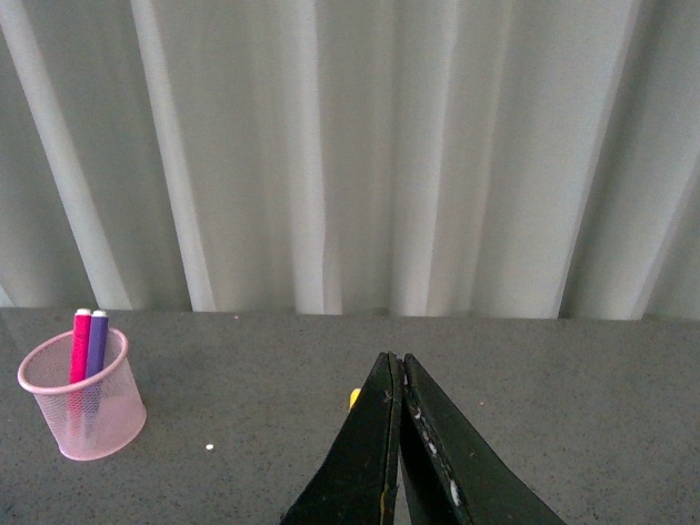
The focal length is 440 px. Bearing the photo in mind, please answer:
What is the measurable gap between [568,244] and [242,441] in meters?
0.457

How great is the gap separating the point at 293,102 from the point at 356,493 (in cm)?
51.2

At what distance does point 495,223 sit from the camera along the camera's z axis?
0.606 meters

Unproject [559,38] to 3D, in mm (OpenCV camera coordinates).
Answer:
(225, -242, 474)

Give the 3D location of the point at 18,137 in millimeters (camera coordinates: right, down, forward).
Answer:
(-428, -162, 567)

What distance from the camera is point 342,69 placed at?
1.657ft

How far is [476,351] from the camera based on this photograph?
1.863 feet

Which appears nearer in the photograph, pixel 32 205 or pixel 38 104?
pixel 38 104

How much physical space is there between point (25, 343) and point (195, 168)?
0.333 meters

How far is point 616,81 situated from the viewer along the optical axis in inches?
18.36

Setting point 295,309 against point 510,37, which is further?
point 295,309

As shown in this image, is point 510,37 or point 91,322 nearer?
point 91,322

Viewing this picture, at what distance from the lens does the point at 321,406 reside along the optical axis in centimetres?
48.0

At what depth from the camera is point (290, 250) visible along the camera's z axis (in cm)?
63.1

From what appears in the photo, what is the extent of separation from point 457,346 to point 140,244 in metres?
0.463

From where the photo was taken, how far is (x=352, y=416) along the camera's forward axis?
76 millimetres

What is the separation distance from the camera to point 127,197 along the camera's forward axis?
0.593 m

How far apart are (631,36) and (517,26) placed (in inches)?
4.43

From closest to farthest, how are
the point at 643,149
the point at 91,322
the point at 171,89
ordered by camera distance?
the point at 91,322 < the point at 171,89 < the point at 643,149

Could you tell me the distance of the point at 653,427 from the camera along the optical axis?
1.489 feet

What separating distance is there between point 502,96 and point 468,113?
49 millimetres

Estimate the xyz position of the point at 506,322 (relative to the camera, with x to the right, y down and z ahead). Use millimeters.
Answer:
(221, 85, 624)

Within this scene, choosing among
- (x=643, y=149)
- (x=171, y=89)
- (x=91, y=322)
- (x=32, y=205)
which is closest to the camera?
(x=91, y=322)
